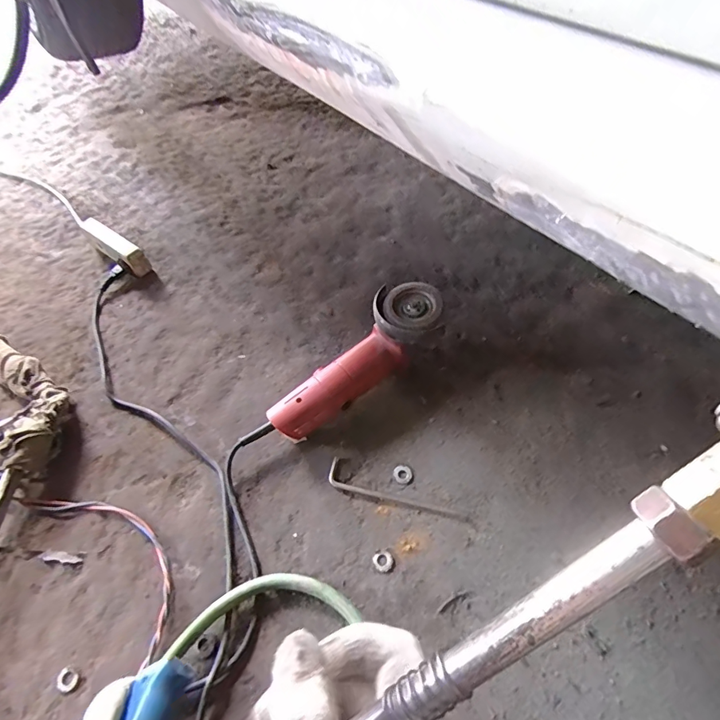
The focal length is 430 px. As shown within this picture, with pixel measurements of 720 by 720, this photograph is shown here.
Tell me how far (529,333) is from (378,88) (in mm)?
531

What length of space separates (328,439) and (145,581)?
269mm

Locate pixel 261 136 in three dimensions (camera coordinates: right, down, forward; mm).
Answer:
(-219, -497, 968)

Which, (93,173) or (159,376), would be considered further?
(93,173)

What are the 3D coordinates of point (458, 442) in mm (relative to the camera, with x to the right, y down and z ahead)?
(131, 110, 579)

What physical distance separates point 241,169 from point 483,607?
87.9cm

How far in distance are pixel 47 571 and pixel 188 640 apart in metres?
0.218

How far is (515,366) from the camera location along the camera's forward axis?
25.02 inches

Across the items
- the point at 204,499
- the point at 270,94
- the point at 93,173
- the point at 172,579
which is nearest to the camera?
the point at 172,579

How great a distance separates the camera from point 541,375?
627 millimetres

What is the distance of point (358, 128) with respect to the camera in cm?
95.2

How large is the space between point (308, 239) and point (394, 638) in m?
0.694

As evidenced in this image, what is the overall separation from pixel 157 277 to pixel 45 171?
18.89 inches

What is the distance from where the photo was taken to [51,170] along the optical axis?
3.147ft

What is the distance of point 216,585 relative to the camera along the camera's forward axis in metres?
0.501

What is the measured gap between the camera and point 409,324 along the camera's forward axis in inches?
22.27

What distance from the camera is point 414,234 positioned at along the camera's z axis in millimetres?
787

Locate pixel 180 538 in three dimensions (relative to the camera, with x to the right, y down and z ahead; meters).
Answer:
(-0.221, 0.220, 0.536)

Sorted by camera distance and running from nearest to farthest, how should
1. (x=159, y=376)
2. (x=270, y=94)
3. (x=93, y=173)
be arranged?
1. (x=159, y=376)
2. (x=93, y=173)
3. (x=270, y=94)

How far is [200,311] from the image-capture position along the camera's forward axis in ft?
2.343

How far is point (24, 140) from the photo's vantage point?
1.057m

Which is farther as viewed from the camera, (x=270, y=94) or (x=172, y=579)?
(x=270, y=94)

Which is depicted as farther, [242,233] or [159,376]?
[242,233]
